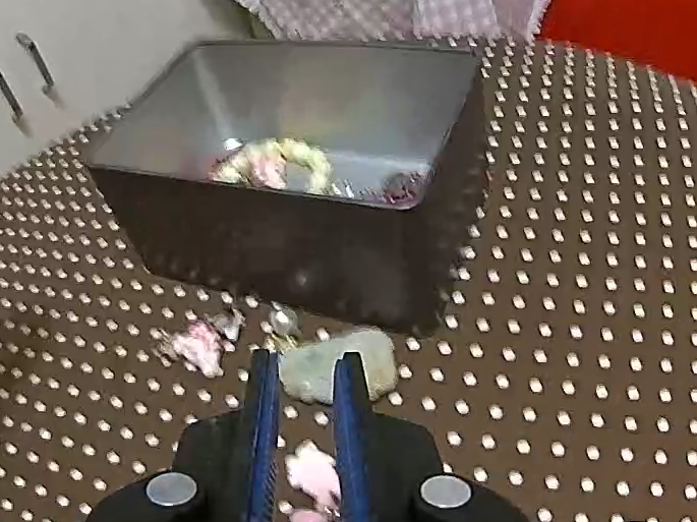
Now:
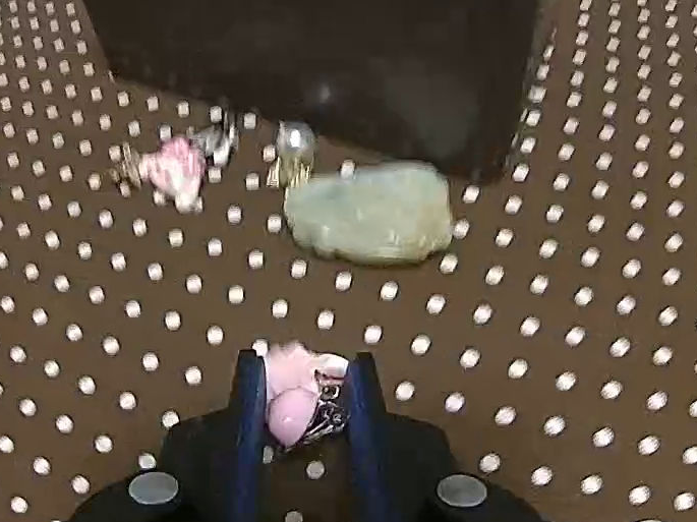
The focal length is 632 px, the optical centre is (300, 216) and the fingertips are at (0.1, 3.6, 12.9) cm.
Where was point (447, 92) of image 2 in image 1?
[382, 277]
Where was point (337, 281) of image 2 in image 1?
[317, 419]
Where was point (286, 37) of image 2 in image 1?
[272, 240]
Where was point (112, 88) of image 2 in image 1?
[148, 280]
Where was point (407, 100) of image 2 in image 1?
[357, 284]
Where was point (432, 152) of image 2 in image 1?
[382, 317]
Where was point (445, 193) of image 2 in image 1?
[390, 348]
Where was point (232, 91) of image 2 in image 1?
[239, 278]
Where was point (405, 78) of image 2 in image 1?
[352, 270]
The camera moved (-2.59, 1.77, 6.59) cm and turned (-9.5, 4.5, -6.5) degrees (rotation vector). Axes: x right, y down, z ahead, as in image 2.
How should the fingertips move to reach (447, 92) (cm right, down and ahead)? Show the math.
Same point in image 1: (382, 277)
Lens distortion: small
With the camera's turn undone = (382, 277) rotated by (9.5, -4.5, 6.5) degrees = (330, 178)
Shift in x = 330 - 447 = -117 px
Pixels from centre = 330 - 300 = 30 px
Depth = (focal length * move right - pixels from centre * move ahead) / shift = (632 * (-2.59) - 30 * 6.59) / (-117) = (-1636.88 - 197.7) / (-117) = -1834.58 / (-117) = 15.7 cm
Right of the camera ~ 3.8 cm
Down from the camera ~ -3.2 cm
Offset = (right, down, depth) - fingertips = (3.8, -3.2, 15.7) - (0.1, 3.6, 12.9) = (3.7, -6.8, 2.8) cm
Between the fingers? no
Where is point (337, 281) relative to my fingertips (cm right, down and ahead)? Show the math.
Same point in image 1: (317, 419)
Lens distortion: small
With the camera's turn undone = (317, 419) rotated by (9.5, -4.5, 6.5) degrees = (251, 307)
Shift in x = 251 - 337 = -86 px
Pixels from centre = 251 - 300 = -49 px
Depth = (focal length * move right - pixels from centre * move ahead) / shift = (632 * (-2.59) - (-49) * 6.59) / (-86) = (-1636.88 - (-322.91)) / (-86) = -1313.97 / (-86) = 15.3 cm
Right of the camera = (x - centre x) * depth / focal length = (337 - 300) * 15.3 / 632 = 0.9 cm
Down from the camera = (y - centre y) * depth / focal length = (281 - 216) * 15.3 / 632 = 1.6 cm
Offset = (right, down, depth) - fingertips = (0.9, 1.6, 15.3) - (0.1, 3.6, 12.9) = (0.8, -2.0, 2.4) cm
Between the fingers? no
